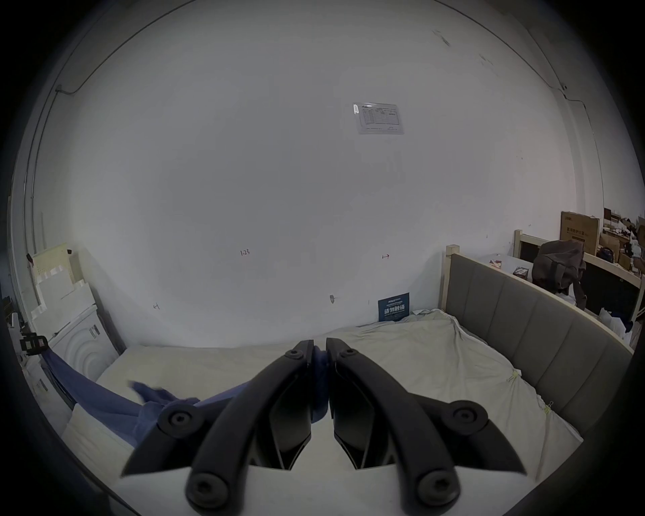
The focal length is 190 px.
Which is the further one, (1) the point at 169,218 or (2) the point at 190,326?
(2) the point at 190,326

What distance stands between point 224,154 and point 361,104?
2.070 ft

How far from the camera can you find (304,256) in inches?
31.60

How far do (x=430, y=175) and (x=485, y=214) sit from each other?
1.597ft

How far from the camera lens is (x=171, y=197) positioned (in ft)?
2.176

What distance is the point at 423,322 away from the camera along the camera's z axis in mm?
778

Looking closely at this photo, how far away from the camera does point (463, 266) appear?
69.0cm

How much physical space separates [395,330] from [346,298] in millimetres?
270

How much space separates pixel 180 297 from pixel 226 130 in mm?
817

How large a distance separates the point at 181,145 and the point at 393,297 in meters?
1.255

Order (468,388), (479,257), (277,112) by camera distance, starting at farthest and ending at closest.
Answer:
(479,257)
(277,112)
(468,388)

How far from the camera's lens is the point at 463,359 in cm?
50.0

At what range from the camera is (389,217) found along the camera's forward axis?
79.9cm

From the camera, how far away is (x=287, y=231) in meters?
0.769

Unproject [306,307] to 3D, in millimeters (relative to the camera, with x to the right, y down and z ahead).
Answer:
(-77, 226, 861)

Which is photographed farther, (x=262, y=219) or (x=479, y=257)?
(x=479, y=257)

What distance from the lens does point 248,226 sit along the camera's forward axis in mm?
744

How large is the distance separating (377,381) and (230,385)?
795 mm

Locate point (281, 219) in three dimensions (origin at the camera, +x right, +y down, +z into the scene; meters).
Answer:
(-0.168, -0.158, 0.754)

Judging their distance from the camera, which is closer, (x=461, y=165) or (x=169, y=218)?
(x=169, y=218)

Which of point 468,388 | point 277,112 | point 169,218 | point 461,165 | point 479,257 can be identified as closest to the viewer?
point 468,388

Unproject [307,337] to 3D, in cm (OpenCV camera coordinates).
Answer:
(-7.8, 39.7, 90.3)

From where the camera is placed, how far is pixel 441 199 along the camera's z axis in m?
0.802
